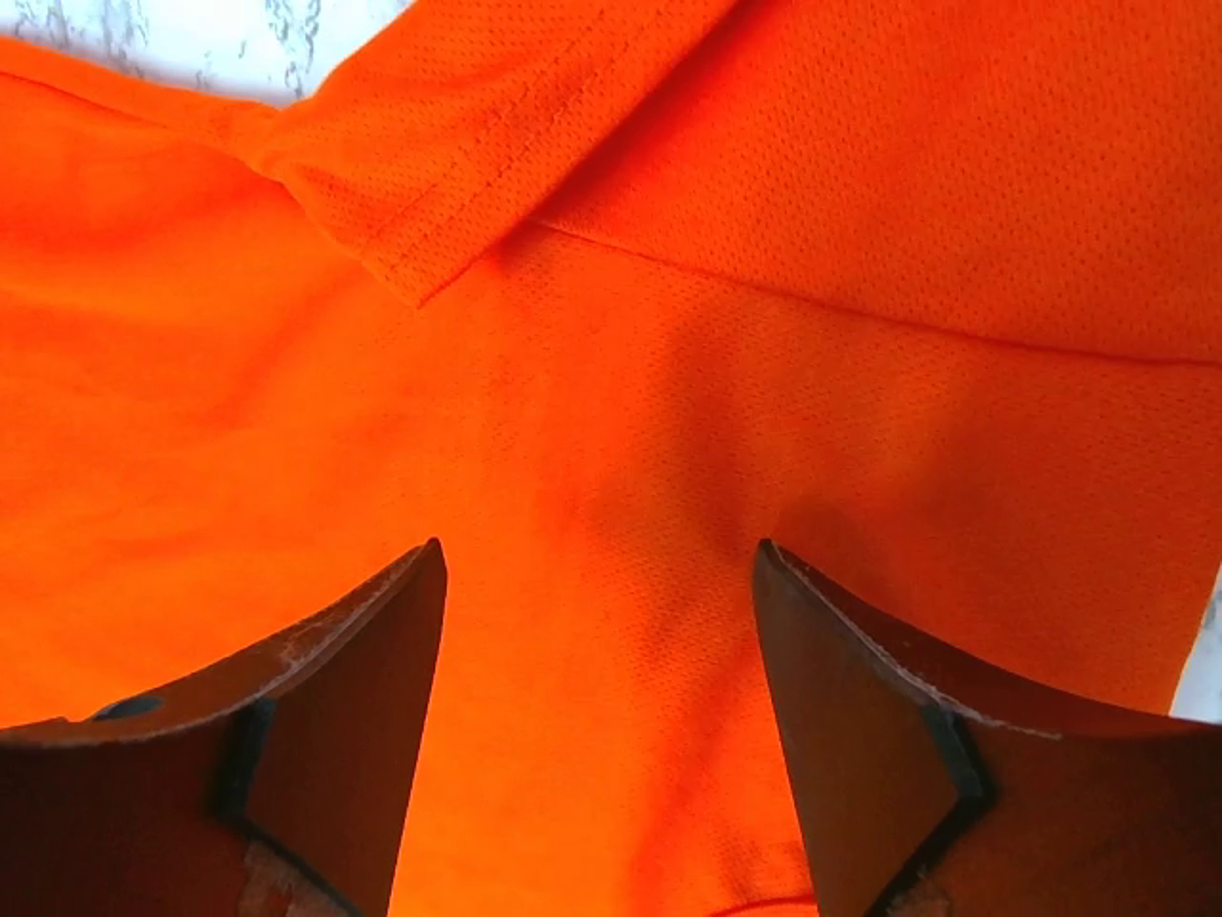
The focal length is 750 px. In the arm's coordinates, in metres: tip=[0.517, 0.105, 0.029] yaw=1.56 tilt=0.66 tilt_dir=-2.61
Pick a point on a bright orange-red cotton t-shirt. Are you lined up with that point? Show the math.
Bright orange-red cotton t-shirt: at (600, 295)
Going straight down, the gripper lands at: (623, 537)
Gap right in the image ≈ -0.005 m
Gap up in the image ≈ 0.051 m
Image right, in the arm's axes = (cos(yaw), sin(yaw)) = (cos(1.56), sin(1.56)) = (0.011, 1.000)
Image up, in the arm's axes = (-sin(yaw), cos(yaw)) = (-1.000, 0.011)
Move = gap right * image right + gap up * image up = -0.005 * (0.011, 1.000) + 0.051 * (-1.000, 0.011) = (-0.051, -0.004) m
New position = tip + move = (0.517, 0.105) + (-0.051, -0.004) = (0.466, 0.101) m
Length of the move = sqrt((-0.051)^2 + (-0.004)^2) = 0.051 m
Lined up (within 0.02 m)? 0.051 >= 0.02, so no
